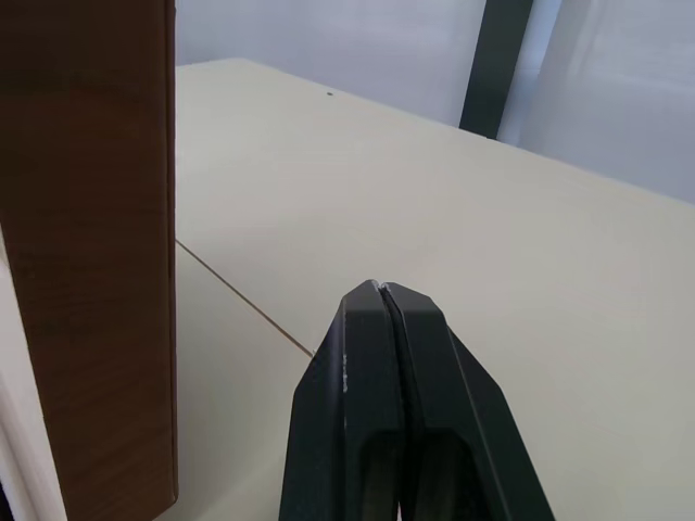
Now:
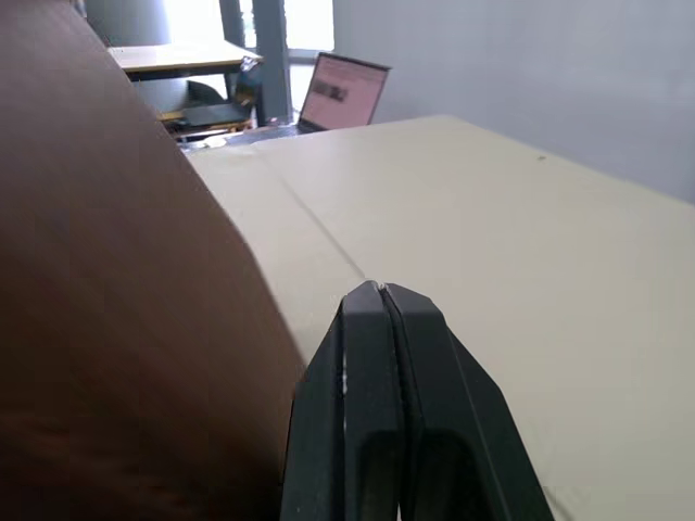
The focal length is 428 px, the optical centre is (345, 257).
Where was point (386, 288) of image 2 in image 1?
on the gripper
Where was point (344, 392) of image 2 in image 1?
on the gripper
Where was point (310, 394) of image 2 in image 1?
on the gripper
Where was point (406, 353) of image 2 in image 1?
on the gripper
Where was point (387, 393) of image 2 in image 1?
on the gripper
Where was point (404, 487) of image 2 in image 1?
on the gripper
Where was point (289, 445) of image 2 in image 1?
on the gripper
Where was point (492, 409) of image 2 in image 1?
on the gripper
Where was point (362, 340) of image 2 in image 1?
on the gripper
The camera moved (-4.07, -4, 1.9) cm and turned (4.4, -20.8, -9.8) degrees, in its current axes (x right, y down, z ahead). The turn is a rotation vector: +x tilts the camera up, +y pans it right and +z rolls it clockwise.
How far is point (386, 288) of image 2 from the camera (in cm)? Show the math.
In image 1: it moves with the camera, so can't triangulate
Estimated depth ≈ 8.9 cm
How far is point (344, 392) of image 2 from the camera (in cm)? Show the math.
In image 1: it moves with the camera, so can't triangulate
Estimated depth ≈ 6.1 cm
